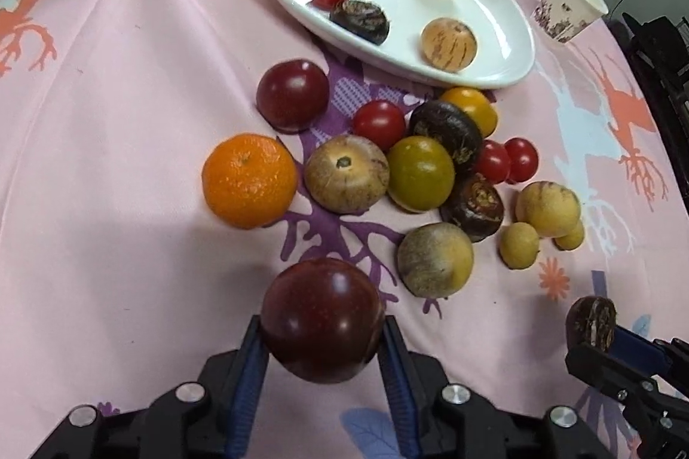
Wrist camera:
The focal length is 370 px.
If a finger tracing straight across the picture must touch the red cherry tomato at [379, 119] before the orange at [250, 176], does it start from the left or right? right
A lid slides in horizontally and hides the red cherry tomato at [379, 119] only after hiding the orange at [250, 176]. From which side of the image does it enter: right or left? left
